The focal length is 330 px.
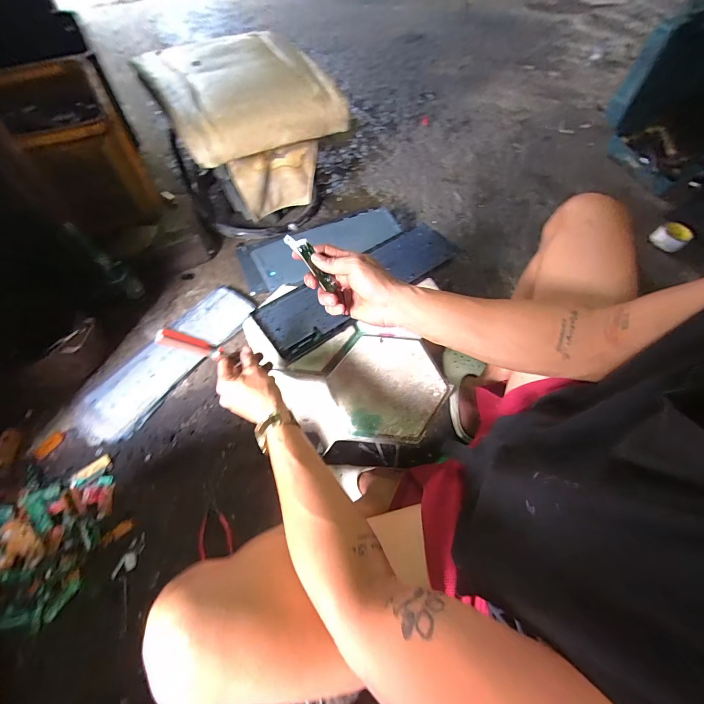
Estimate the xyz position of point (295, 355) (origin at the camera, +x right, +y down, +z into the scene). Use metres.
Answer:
(-0.100, 0.006, 0.579)

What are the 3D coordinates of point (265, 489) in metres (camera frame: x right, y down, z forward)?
(-0.190, 0.305, 0.724)

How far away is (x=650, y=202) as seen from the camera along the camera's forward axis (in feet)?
3.778

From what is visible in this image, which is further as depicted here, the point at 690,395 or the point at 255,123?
the point at 255,123

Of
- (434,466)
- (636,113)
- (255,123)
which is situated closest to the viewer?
(434,466)

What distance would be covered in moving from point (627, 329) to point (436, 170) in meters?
1.134

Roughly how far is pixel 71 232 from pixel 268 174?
19.20 inches

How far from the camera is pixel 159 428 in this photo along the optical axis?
2.483 ft

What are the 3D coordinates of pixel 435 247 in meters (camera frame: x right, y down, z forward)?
(0.179, -0.224, 0.704)

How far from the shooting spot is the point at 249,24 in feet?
6.751

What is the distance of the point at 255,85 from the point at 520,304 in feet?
2.749

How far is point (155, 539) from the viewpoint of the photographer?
25.80 inches

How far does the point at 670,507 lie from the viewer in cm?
17.2

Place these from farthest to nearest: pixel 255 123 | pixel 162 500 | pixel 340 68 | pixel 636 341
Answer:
pixel 340 68 > pixel 255 123 > pixel 162 500 > pixel 636 341

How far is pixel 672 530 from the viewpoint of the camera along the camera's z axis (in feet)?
0.543

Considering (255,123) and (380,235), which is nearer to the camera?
(255,123)

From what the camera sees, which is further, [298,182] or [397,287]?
[298,182]

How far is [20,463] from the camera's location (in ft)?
2.307

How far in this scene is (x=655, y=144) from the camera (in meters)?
1.146

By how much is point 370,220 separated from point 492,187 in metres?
0.510

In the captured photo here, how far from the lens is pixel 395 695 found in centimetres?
21.4

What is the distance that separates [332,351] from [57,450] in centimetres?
65.2

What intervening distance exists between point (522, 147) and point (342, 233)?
2.926ft
